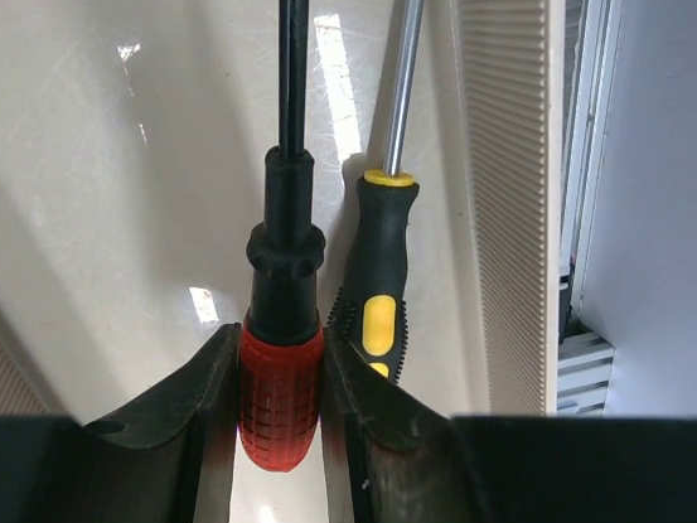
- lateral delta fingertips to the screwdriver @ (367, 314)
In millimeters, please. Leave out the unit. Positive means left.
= -27
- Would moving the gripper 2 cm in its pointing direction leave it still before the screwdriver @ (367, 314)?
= no
